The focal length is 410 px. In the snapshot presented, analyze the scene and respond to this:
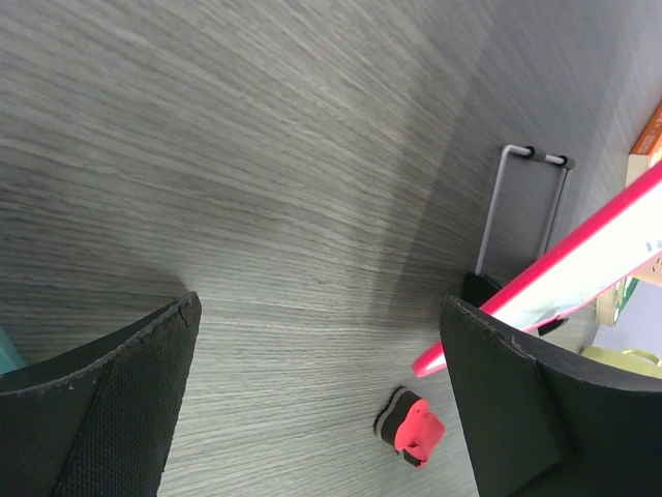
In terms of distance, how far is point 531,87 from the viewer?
294 millimetres

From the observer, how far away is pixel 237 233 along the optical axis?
158mm

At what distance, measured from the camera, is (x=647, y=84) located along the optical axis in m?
0.509

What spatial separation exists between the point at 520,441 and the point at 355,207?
5.23 inches

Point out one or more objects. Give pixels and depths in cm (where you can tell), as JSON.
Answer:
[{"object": "wire stand", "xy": [492, 208]}, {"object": "eraser", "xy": [409, 425], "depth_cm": 26.9}]

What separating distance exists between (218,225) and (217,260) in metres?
0.014

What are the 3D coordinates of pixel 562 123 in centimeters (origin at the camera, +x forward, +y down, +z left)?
(35.2, -11.1, -20.2)

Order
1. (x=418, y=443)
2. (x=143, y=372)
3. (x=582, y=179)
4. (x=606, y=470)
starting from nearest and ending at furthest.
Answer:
(x=606, y=470)
(x=143, y=372)
(x=418, y=443)
(x=582, y=179)

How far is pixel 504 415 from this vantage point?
0.311ft

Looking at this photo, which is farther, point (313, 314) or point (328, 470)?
point (328, 470)

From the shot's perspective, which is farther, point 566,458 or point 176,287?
point 176,287

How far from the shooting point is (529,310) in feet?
0.712

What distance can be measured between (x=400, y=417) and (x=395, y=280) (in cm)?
9.5

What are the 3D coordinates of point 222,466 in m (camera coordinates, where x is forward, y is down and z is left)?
(0.186, 0.100, 0.050)

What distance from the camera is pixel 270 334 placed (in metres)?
0.184

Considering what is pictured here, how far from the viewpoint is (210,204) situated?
14.7 centimetres

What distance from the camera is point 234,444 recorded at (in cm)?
18.7

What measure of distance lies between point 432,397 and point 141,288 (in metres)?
0.257
